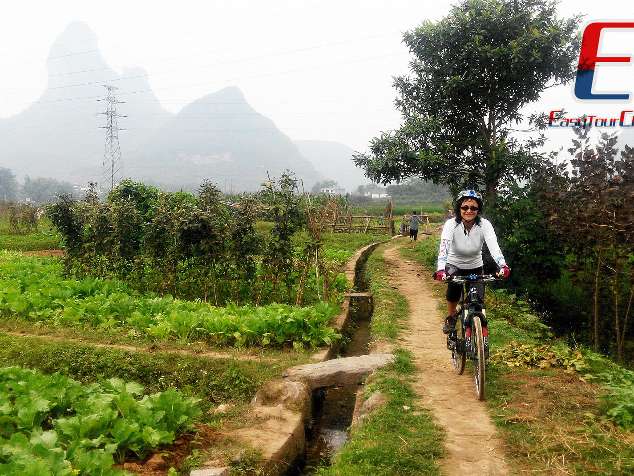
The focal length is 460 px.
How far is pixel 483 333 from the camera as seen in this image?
4.23m

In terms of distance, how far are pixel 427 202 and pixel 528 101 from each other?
5967cm

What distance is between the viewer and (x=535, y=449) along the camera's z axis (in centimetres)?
330

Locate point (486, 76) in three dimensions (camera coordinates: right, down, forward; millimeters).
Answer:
(3731, -3577, 10392)

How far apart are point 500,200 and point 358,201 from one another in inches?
2162

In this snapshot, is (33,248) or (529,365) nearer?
(529,365)

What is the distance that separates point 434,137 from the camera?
11122 mm

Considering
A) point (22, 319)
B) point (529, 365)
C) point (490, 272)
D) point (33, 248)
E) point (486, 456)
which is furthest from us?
point (33, 248)

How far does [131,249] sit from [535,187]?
8125mm

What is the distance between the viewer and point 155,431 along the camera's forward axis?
3274mm

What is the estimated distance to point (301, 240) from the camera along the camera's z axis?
949 centimetres

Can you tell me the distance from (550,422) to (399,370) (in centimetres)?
169

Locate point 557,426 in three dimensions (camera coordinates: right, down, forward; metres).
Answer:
(1.81, 1.43, 3.58)

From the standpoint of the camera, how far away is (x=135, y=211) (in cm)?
893

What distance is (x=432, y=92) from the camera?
36.5 feet

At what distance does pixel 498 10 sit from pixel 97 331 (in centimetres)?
979

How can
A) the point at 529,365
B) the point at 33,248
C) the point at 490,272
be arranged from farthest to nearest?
1. the point at 33,248
2. the point at 490,272
3. the point at 529,365

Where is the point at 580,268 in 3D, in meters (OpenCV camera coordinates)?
(4.05, 0.47, 7.30)

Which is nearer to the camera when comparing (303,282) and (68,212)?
(303,282)

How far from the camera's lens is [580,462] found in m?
3.05

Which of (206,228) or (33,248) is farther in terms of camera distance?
(33,248)

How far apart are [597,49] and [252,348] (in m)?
9.20

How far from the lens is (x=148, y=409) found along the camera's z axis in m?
3.50
